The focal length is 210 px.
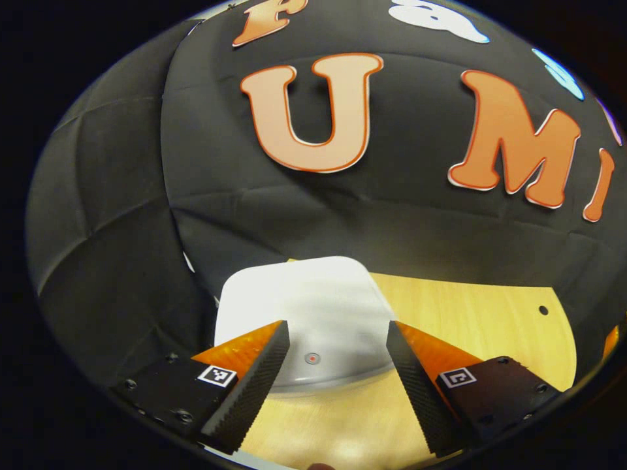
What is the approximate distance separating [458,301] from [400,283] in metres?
0.213

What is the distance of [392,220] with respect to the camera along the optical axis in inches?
18.66

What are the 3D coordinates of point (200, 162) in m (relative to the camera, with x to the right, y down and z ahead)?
(-0.326, -0.231, 0.502)

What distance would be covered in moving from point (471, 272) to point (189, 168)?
93.1 cm

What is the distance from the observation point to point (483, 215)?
0.364 m

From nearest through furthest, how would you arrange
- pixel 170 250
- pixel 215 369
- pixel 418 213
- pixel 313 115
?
1. pixel 215 369
2. pixel 313 115
3. pixel 418 213
4. pixel 170 250

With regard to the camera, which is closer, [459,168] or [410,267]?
[459,168]

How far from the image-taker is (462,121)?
0.838 feet

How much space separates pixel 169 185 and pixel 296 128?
460 mm

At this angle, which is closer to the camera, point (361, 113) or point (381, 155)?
point (361, 113)

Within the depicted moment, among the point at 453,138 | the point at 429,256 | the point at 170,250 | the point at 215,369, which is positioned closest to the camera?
the point at 215,369

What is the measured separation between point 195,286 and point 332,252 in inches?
21.87

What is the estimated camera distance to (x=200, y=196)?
1.858 feet

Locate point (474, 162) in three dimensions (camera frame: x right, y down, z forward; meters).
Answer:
(0.309, -0.164, 0.295)

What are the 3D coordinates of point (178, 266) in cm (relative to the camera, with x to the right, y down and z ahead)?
(-48.9, 12.2, 63.2)

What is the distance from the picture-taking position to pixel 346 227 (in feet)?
1.779

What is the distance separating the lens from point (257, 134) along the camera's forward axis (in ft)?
1.439

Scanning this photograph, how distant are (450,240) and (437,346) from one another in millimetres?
455

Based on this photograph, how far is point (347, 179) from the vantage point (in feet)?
1.446

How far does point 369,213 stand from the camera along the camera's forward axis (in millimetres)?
483

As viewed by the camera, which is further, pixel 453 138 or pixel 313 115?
pixel 313 115

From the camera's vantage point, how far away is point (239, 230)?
0.648m

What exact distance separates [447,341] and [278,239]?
0.610 metres
